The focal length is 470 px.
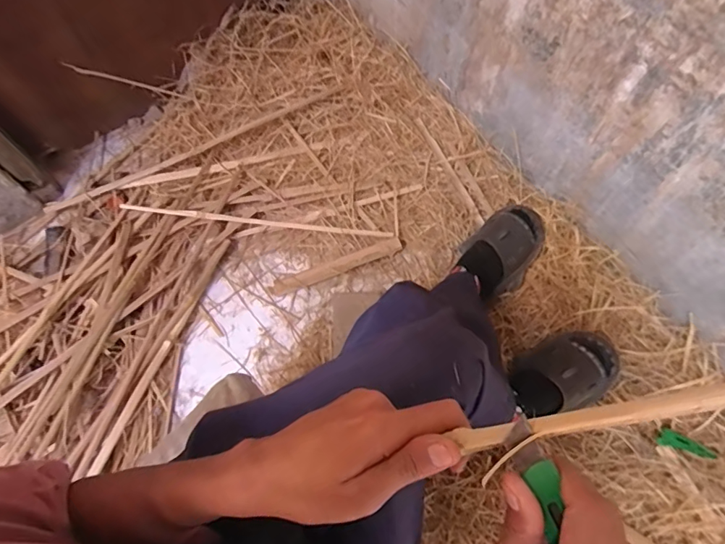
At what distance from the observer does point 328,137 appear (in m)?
1.197

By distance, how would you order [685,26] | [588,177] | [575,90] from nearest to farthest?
1. [685,26]
2. [575,90]
3. [588,177]

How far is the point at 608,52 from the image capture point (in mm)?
732

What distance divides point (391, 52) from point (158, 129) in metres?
0.643

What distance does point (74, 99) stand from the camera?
1143mm

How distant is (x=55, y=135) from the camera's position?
1181mm

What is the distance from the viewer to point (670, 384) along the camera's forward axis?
89.1 cm

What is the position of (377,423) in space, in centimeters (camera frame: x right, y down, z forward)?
(0.9, 9.6, 30.1)

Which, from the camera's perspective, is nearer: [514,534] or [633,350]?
[514,534]

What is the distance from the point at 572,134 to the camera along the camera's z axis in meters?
0.880

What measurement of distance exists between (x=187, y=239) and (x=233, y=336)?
258mm

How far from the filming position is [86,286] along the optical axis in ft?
3.498

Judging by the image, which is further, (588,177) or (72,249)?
(72,249)

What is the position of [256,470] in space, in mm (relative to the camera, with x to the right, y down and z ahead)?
(-70, 130, 311)

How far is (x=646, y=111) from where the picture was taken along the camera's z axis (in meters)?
0.739

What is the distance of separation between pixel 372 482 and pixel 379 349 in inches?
8.77

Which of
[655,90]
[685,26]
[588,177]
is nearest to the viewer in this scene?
[685,26]

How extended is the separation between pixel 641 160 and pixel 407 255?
0.499 metres

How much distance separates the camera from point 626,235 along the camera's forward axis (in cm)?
91.1

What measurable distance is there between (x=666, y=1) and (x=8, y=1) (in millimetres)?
1170

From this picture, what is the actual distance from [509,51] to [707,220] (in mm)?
451

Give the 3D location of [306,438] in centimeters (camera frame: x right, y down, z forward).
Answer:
(-3.7, 11.0, 31.2)
